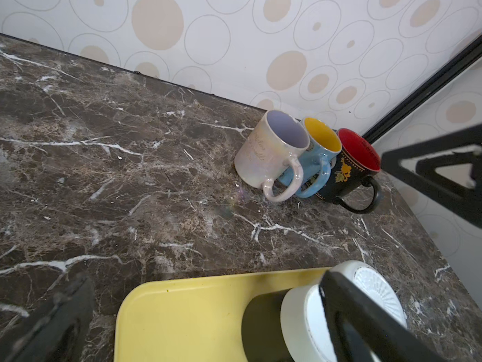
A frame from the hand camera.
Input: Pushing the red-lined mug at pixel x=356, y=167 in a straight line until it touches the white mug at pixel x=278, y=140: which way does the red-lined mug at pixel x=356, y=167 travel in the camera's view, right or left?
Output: left
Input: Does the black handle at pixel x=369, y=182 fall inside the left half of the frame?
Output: no
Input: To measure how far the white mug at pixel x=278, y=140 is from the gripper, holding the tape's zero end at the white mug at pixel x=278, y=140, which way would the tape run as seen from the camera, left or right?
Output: left
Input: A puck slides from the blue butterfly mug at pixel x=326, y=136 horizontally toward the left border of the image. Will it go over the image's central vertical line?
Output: yes
